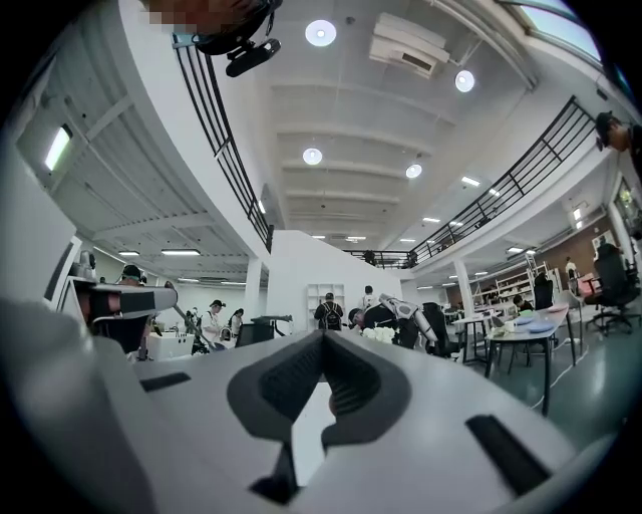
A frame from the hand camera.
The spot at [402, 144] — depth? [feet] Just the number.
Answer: 13.7
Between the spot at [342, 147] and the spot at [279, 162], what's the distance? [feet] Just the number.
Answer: 7.7
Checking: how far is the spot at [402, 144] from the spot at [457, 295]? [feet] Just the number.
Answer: 29.4
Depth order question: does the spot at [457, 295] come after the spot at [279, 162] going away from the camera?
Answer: yes
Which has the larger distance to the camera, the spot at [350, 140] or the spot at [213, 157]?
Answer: spot at [350, 140]
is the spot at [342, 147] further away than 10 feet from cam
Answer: yes
